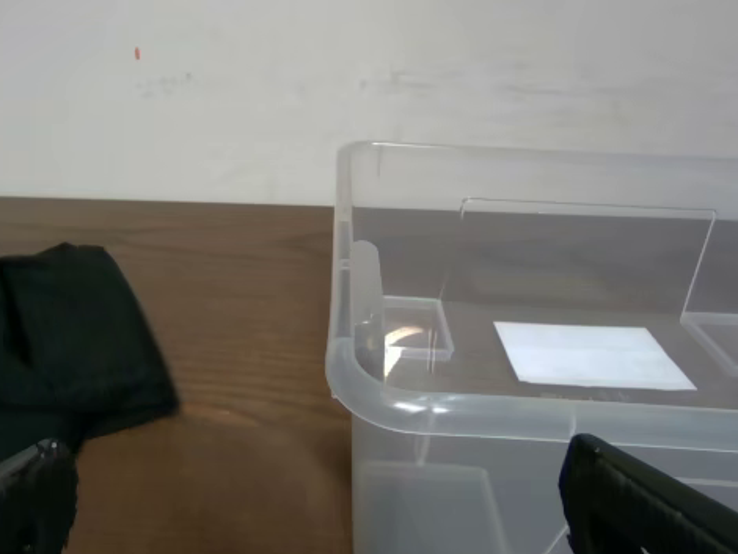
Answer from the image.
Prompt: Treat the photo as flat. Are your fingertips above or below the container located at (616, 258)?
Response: below

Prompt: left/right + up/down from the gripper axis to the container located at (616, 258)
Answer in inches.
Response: right 9.6 inches, then down 3.4 inches

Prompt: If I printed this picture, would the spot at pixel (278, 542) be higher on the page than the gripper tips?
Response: no

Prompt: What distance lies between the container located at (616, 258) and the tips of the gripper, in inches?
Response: 15.6 inches

